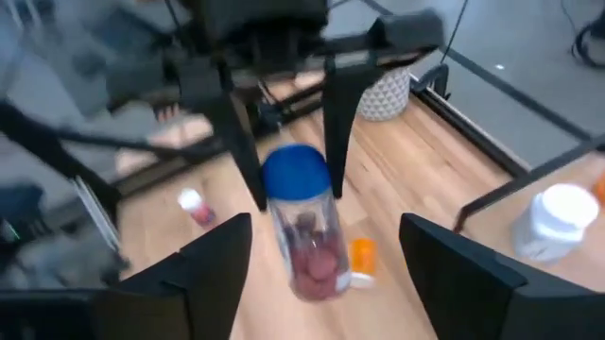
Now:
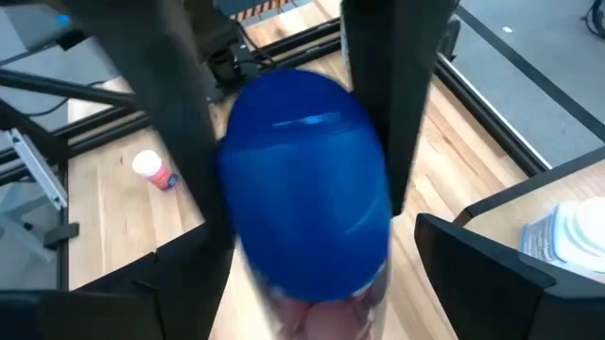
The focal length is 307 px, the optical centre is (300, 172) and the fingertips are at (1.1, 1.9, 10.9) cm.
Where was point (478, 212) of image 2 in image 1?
[472, 212]
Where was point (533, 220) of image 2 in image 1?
[519, 215]
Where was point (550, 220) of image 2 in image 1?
[528, 209]
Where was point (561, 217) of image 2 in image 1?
[535, 204]
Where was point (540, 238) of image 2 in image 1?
[523, 228]
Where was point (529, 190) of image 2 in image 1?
[514, 191]
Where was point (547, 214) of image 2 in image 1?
[527, 206]
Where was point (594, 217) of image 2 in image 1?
[556, 199]
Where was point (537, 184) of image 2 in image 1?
[520, 185]
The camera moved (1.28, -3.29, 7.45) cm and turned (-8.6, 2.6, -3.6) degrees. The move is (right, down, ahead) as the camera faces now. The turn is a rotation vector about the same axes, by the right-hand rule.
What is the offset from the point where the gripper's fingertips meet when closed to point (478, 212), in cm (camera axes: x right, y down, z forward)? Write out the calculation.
Match in image 1: (472, 212)
Lens distortion: small
Without the rotation = (472, 212) rotated by (8.6, -2.6, 3.6) degrees = (451, 175)
Parallax in y = 175 - 212 = -37 px
Pixels from centre = 175 - 172 = 3 px
Depth = (focal length * move down - pixels from centre * move ahead) / parallax = (307 * (-3.29) - 3 * 7.45) / (-37) = (-1010.03 - 22.35) / (-37) = -1032.38 / (-37) = 27.9 cm
Right of the camera ~ 16.4 cm
Down from the camera ~ 3.6 cm
From the fingertips = (right, down, depth) - fingertips = (16.4, 3.6, 27.9) - (1.1, 1.9, 10.9) = (15.3, 1.7, 17.0) cm
Between the fingers? no
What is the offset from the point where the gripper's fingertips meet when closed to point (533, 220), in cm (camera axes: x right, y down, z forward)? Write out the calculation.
Match in image 1: (519, 215)
Lens distortion: small
Without the rotation = (519, 215) rotated by (8.6, -2.6, 3.6) degrees = (495, 181)
Parallax in y = 181 - 220 = -39 px
Pixels from centre = 181 - 172 = 9 px
Depth = (focal length * move down - pixels from centre * move ahead) / parallax = (307 * (-3.29) - 9 * 7.45) / (-39) = (-1010.03 - 67.05) / (-39) = -1077.08 / (-39) = 27.6 cm
Right of the camera ~ 21.3 cm
Down from the camera ~ 4.4 cm
From the fingertips = (right, down, depth) - fingertips = (21.3, 4.4, 27.6) - (1.1, 1.9, 10.9) = (20.2, 2.5, 16.7) cm
Between the fingers? no
